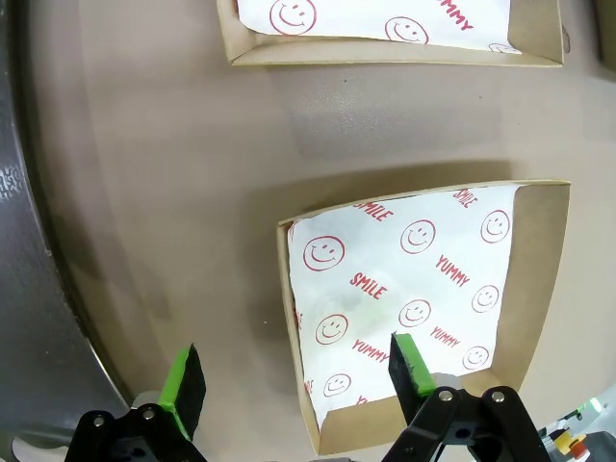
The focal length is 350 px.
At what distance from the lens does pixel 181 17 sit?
4.47 inches

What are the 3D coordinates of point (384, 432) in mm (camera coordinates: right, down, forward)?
(49, 115, 180)

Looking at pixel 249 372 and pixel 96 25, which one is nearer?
pixel 96 25

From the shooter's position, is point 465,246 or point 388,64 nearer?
point 388,64

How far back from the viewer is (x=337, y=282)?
0.16 metres

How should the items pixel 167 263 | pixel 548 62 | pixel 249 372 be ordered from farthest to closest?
pixel 249 372 → pixel 167 263 → pixel 548 62

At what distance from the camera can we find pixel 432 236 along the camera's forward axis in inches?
6.27

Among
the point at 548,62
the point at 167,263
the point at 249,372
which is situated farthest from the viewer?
the point at 249,372

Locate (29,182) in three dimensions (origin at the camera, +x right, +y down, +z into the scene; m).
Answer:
(-0.110, -0.022, 0.109)

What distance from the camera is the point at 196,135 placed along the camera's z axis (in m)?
0.13

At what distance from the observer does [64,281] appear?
0.14 metres

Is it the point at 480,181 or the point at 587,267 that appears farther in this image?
the point at 587,267

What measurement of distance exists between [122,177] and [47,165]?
40 millimetres

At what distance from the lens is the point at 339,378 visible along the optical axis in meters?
0.19

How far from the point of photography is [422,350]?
0.19 meters

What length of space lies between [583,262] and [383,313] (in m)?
0.16

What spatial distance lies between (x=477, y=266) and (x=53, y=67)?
22.9 cm

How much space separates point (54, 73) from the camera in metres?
0.11

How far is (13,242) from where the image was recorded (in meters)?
0.13

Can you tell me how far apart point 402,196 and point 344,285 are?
5.0 centimetres

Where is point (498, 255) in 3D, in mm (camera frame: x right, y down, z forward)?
(107, 10, 170)

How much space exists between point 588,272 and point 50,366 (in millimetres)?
369
